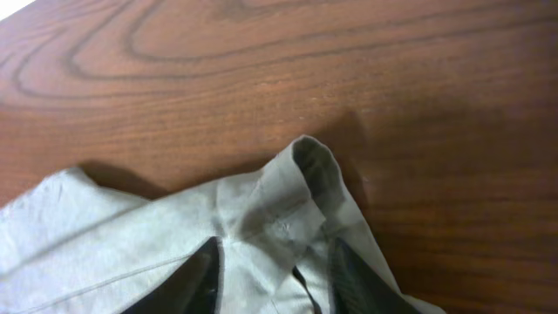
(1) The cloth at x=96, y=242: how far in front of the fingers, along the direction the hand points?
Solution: Still 2.7 in.
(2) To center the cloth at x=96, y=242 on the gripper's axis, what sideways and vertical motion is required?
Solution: Move the gripper 4.6 in to the left and 2.2 in down.
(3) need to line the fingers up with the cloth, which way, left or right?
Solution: Confirmed: left.
